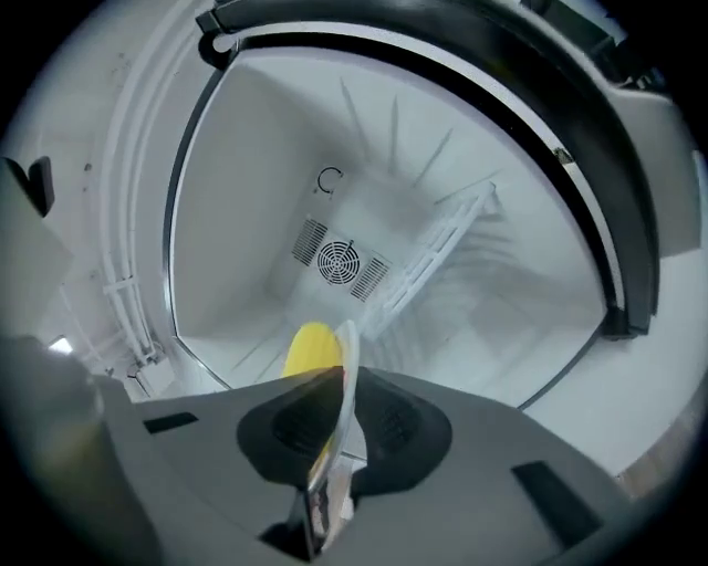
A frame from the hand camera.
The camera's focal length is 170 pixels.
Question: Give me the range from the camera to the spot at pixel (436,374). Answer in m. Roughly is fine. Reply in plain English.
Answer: The camera sees the spot at pixel (436,374) at a depth of 0.25 m.

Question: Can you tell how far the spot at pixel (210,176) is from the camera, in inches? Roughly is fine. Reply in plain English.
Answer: In camera coordinates, the spot at pixel (210,176) has a depth of 5 in.

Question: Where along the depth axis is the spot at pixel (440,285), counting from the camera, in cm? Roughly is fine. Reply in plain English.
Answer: The depth of the spot at pixel (440,285) is 28 cm.

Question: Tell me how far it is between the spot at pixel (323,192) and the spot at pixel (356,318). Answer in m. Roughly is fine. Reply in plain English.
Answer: The real-world distance between the spot at pixel (323,192) and the spot at pixel (356,318) is approximately 0.25 m.

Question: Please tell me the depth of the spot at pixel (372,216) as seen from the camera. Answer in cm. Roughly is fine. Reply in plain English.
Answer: Relative to the camera, the spot at pixel (372,216) sits at a depth of 27 cm.

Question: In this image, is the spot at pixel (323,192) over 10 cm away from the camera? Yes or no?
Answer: Yes

